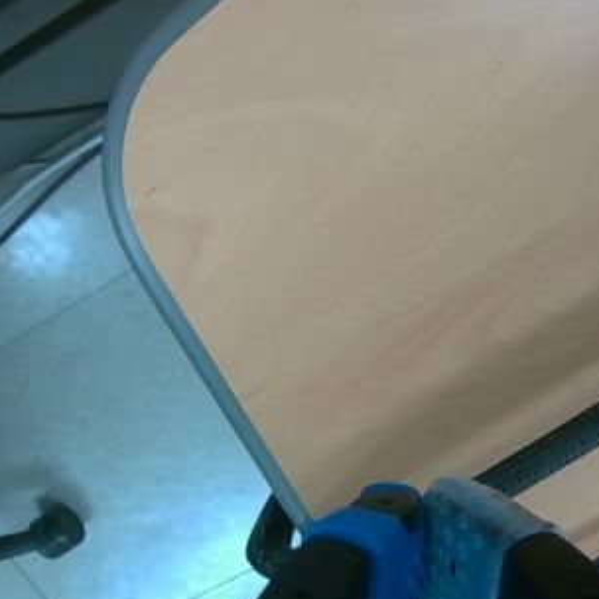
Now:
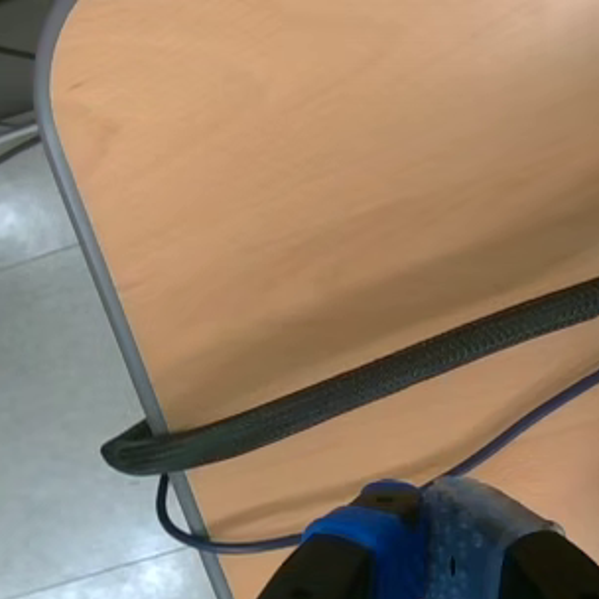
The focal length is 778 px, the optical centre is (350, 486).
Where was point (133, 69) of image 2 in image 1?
[213, 155]
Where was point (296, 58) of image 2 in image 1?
[400, 95]
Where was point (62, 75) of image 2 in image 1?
[135, 181]
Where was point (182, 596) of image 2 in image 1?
hidden
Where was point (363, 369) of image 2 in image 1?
[538, 441]
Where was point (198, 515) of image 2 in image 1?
out of view
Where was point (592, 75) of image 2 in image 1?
out of view
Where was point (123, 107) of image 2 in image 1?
[210, 200]
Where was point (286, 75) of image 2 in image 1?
[391, 119]
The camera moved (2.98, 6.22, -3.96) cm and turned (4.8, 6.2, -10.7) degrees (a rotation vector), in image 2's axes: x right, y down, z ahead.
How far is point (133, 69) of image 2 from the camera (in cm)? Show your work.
Same point in image 1: (213, 155)
Lens distortion: small
Corrected for the turn = (213, 155) rotated by (-4.8, -6.2, 10.7) degrees = (189, 196)
Parallax in y = 196 − 69 = 127 px
Pixels from centre = 196 − 486 = -290 px
Depth = (focal length × move down − pixels from centre × move ahead) ÷ parallax = (778 × 6.22 − (-290) × (-3.96)) ÷ 127 = (4839.16 − 1148.4) ÷ 127 = 3690.76 ÷ 127 = 29.1 cm
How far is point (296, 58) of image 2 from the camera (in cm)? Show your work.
Same point in image 1: (400, 95)
Lens distortion: small
Corrected for the turn = (400, 95) rotated by (-4.8, -6.2, 10.7) degrees = (379, 183)
Parallax in y = 183 − 58 = 125 px
Pixels from centre = 183 − 486 = -303 px
Depth = (focal length × move down − pixels from centre × move ahead) ÷ parallax = (778 × 6.22 − (-303) × (-3.96)) ÷ 125 = (4839.16 − 1199.88) ÷ 125 = 3639.28 ÷ 125 = 29.1 cm
